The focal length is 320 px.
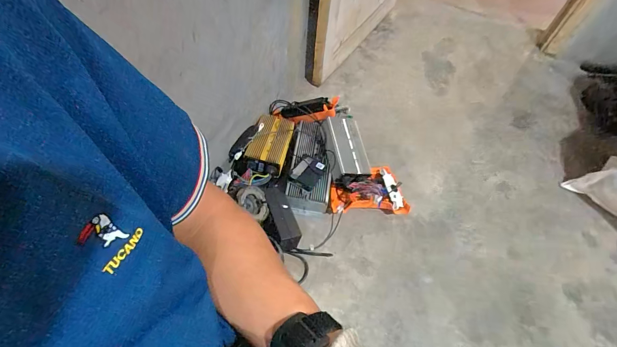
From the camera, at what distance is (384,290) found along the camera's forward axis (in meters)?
0.92

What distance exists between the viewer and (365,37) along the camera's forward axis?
1.47 meters

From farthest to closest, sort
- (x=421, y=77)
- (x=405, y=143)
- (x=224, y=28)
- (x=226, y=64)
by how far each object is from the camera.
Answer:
1. (x=421, y=77)
2. (x=405, y=143)
3. (x=226, y=64)
4. (x=224, y=28)

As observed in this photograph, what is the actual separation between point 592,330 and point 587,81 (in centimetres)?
102.9

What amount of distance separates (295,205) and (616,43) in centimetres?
153.9

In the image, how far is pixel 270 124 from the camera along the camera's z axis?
1.08m

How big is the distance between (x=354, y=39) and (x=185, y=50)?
92.7 cm

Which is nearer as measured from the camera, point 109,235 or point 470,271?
point 109,235

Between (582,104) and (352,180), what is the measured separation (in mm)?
1080

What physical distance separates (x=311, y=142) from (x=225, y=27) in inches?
18.10

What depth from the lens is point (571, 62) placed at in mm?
1439

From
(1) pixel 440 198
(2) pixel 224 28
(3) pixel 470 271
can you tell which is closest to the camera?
(2) pixel 224 28

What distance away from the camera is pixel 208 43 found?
776mm

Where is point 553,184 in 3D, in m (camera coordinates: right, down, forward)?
(0.861, 0.038, 1.121)

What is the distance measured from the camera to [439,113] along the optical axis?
4.261 ft

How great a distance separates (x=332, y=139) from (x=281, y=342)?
857 millimetres

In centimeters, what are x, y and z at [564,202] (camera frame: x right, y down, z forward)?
(87.3, 10.0, 108.6)

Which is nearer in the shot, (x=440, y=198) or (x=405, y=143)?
(x=440, y=198)

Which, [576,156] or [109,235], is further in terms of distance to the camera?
[576,156]

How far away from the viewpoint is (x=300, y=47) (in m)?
1.33

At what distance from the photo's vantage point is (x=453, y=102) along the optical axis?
4.353 ft

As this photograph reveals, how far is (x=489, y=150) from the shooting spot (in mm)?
1210

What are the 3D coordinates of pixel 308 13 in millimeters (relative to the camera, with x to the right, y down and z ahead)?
(-1, -601, 1201)
